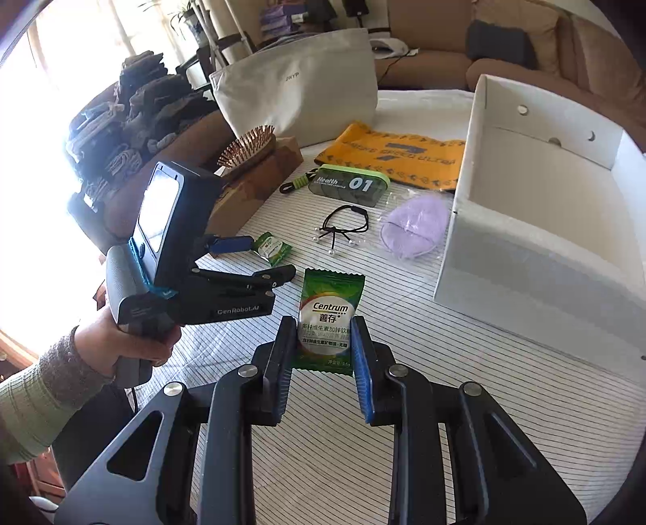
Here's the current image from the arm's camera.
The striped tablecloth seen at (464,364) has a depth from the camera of sixteen centimetres.
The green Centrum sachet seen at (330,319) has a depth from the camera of twelve centimetres.
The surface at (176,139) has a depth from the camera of seventy-eight centimetres.
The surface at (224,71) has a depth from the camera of thirty-four centimetres.
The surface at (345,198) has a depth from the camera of thirty-one centimetres.
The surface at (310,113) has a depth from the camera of thirty-nine centimetres.
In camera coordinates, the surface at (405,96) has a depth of forty-nine centimetres.
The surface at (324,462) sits fifteen centimetres from the camera.
